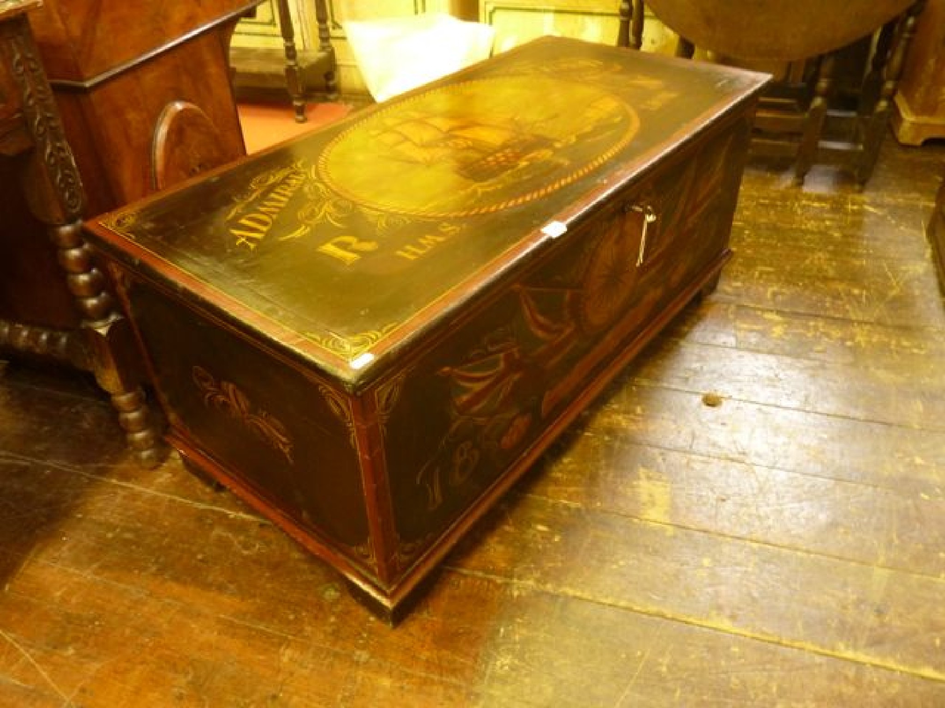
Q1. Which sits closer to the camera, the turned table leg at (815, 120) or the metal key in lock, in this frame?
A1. the metal key in lock

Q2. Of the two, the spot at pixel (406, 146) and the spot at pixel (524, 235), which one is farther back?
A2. the spot at pixel (406, 146)

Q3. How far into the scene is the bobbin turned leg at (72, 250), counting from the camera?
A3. about 1.72 m

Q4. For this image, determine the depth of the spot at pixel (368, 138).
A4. about 1.91 m

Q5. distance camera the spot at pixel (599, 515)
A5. about 1.82 m

